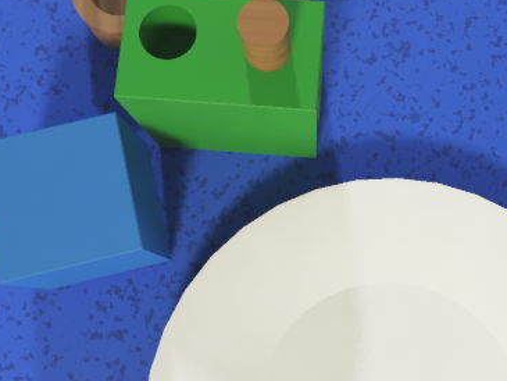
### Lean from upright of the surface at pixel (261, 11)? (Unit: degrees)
About 90 deg

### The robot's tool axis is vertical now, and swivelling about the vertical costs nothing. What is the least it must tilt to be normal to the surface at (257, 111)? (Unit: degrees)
About 88 deg

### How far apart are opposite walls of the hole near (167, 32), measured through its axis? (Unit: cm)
About 2 centimeters

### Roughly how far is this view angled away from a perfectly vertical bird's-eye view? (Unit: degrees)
About 11 deg

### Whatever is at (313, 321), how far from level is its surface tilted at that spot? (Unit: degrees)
About 0 deg

